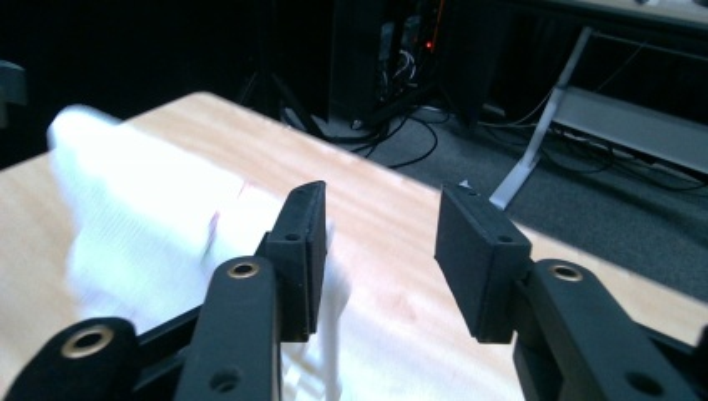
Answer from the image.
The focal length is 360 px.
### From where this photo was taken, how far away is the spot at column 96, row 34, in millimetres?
around 1049 millimetres

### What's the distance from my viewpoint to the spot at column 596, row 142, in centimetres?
around 176.6 centimetres

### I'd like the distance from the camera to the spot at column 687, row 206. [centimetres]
around 147.8 centimetres

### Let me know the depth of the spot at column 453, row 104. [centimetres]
around 175.8 centimetres

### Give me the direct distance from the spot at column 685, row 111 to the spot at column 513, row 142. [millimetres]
around 643 millimetres

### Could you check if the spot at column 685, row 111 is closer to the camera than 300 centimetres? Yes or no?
yes

